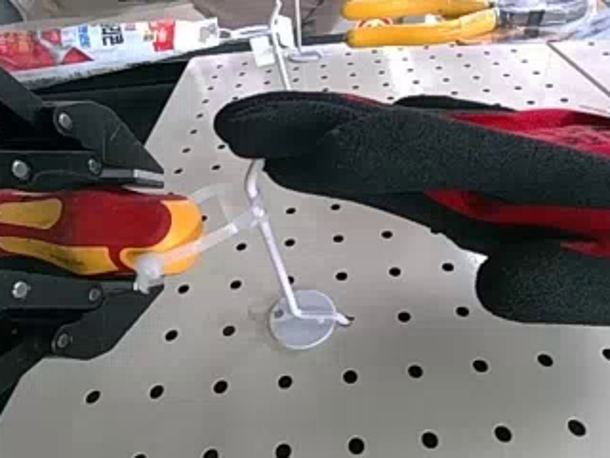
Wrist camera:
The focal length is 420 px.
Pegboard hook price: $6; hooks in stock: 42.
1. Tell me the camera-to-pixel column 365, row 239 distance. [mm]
243 millimetres
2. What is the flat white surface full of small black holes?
It is a pegboard.
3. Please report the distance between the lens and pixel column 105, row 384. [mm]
195 millimetres
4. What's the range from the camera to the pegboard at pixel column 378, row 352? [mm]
190 millimetres
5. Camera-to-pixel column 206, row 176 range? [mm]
310 millimetres
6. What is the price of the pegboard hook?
The pegboard hook costs $6.
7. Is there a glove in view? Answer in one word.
Yes
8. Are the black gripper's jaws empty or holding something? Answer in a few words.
Holding something
